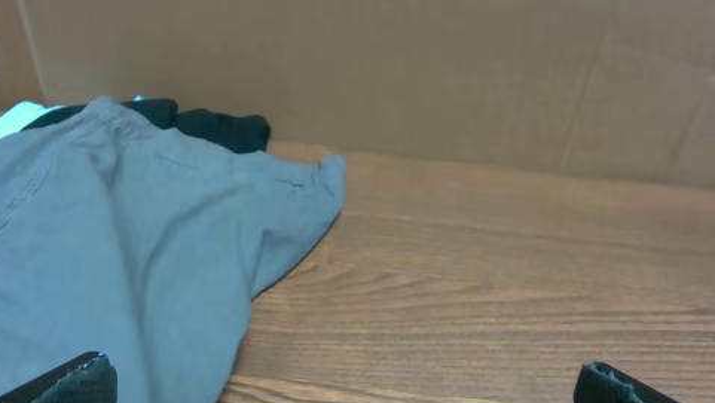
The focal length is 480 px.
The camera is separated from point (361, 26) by 0.546 metres.
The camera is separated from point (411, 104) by 0.592 metres.
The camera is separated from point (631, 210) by 0.546 metres.
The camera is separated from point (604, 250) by 0.467 metres.
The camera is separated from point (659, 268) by 0.447 metres.
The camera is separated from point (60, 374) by 0.079 metres.
